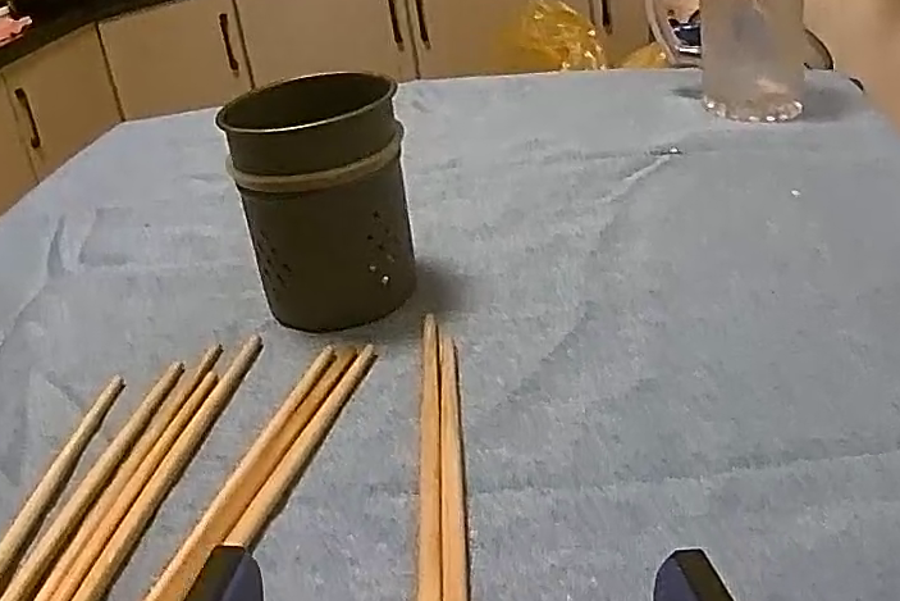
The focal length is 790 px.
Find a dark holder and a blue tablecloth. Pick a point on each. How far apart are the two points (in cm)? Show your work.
Dark holder: at (324, 215), depth ≈ 32.4 cm
Blue tablecloth: at (727, 305), depth ≈ 33.3 cm
Offset across the image ≈ 17.9 cm
Depth offset = 33.3 − 32.4 = 0.9 cm
Distance = √(offset across the image² + depth offset²) = √(17.9² + 0.9²) = 17.9 cm
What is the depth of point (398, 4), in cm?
146.4
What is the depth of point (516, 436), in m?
0.28
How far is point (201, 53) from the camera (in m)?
1.56
